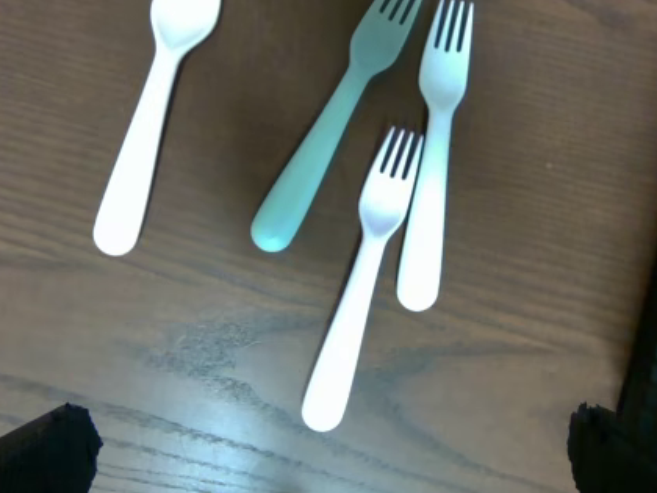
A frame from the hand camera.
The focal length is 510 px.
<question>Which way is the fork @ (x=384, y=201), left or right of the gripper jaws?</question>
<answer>I'd say right.</answer>
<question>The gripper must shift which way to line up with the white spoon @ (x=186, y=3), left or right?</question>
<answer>Confirmed: left.</answer>
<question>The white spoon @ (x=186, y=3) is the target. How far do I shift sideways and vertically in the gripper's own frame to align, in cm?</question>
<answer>It's 7.1 cm to the left and 7.4 cm up in the gripper's frame.</answer>
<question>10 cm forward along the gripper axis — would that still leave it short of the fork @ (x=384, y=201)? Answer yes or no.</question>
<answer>Yes</answer>
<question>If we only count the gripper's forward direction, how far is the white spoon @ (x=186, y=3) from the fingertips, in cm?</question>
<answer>The white spoon @ (x=186, y=3): 21.6 cm.</answer>
